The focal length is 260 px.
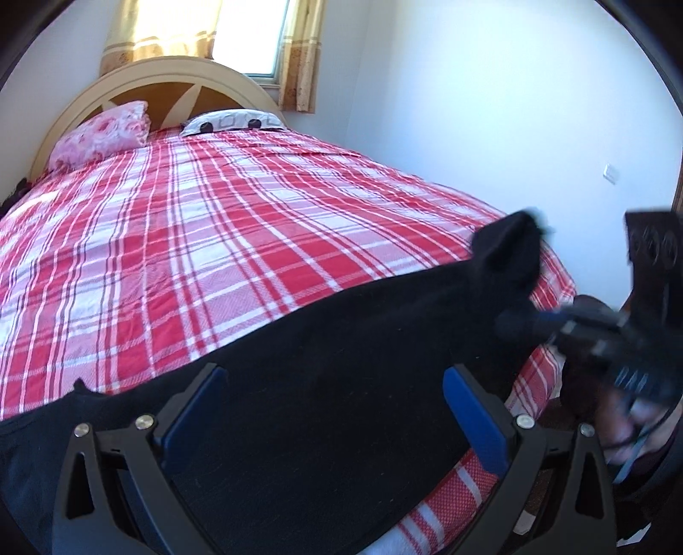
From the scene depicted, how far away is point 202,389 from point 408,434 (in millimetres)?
126

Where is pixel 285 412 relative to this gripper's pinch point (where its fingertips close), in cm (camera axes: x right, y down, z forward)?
(-2.9, 3.8, 1.2)

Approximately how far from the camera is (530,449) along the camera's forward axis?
47 mm

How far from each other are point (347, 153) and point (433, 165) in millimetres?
872

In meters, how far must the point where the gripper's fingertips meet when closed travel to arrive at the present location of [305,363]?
0.041

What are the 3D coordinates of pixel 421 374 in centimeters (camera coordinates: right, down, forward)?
(6.2, 5.9, 17.2)

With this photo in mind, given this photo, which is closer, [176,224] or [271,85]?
[176,224]

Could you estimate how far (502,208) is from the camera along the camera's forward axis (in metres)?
1.213

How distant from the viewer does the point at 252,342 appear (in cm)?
16.5

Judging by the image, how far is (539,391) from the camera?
0.204 meters

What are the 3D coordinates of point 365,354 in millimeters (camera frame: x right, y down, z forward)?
(22, 44, 174)

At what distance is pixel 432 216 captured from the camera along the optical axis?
429mm

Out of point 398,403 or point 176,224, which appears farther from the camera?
point 176,224

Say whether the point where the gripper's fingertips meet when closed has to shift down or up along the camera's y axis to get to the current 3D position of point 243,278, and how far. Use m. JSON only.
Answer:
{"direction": "up", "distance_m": 0.046}

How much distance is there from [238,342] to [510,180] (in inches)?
61.20

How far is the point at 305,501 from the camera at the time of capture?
10.8 centimetres

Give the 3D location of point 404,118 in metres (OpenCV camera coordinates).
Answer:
(0.511, -1.247, 1.538)

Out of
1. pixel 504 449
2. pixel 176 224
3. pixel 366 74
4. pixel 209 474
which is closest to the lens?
pixel 504 449

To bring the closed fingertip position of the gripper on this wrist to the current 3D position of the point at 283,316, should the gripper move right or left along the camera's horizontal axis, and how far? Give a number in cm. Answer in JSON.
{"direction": "left", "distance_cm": 3.5}

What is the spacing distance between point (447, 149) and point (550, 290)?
1.412m

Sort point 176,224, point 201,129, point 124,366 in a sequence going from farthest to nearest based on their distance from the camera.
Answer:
1. point 201,129
2. point 176,224
3. point 124,366

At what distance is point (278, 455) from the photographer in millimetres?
125

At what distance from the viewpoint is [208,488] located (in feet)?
0.332

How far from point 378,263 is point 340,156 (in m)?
0.763

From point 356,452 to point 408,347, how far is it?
3.32 inches

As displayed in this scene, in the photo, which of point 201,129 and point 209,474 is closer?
point 209,474

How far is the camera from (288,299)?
0.210 m
